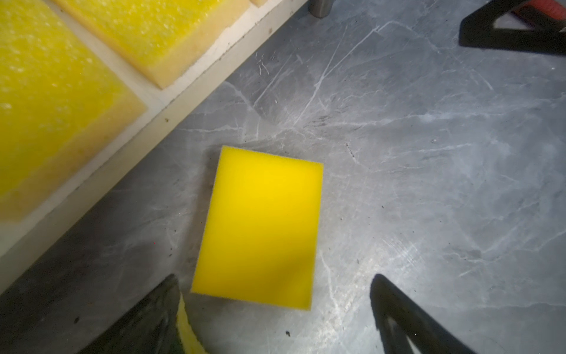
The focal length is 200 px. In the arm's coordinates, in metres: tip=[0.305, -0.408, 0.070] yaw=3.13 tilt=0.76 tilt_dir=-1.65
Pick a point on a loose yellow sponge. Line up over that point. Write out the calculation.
Loose yellow sponge: pixel (260, 227)
Going straight down, the gripper lands at: (271, 278)
Gap right in the picture ≈ -0.007 m
Gap up in the picture ≈ 0.028 m
Picture right, in the arm's axes = (cos(yaw), sin(yaw)) = (cos(3.13), sin(3.13)) = (-1.000, 0.012)
Picture up, in the arm's axes = (-sin(yaw), cos(yaw)) = (-0.012, -1.000)
Move = gap right × picture right + gap up × picture up = -0.007 × (-1.000, 0.012) + 0.028 × (-0.012, -1.000) = (0.007, -0.028) m
New position = tip + move = (0.305, -0.408) + (0.007, -0.028) = (0.312, -0.436) m
Length of the move = √(0.007² + (-0.028)²) = 0.029 m
Lined up already (within 0.02 m)? 0.029 ≥ 0.02, so no
